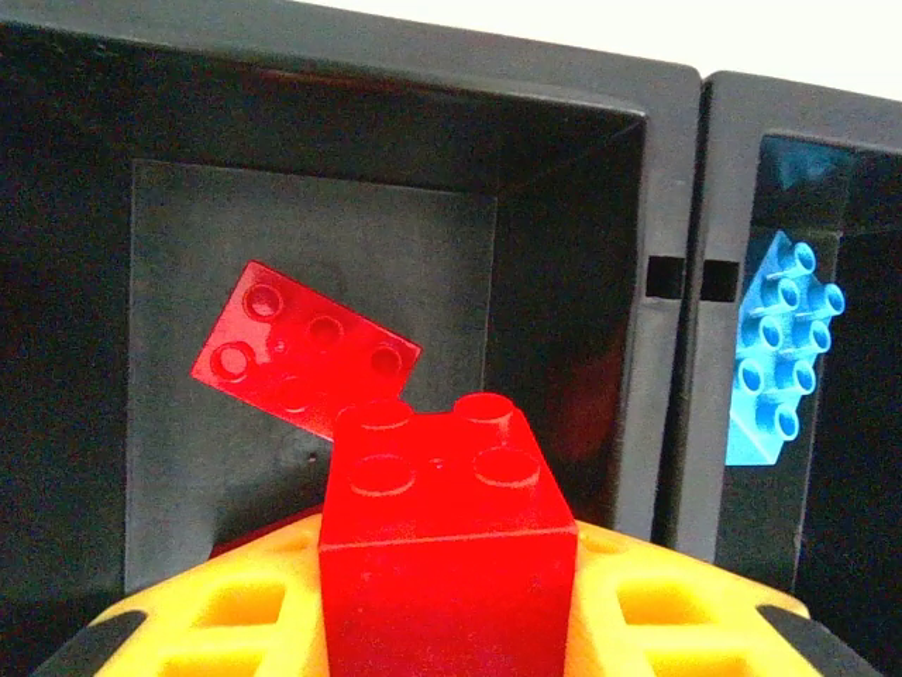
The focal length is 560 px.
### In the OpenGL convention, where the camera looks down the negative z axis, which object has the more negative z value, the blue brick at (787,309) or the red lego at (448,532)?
the blue brick

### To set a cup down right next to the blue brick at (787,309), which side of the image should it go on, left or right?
right

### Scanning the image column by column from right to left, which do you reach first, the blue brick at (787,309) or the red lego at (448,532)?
the blue brick

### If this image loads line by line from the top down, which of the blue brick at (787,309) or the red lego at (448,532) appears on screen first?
the blue brick

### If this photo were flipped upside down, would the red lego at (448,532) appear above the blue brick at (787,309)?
yes

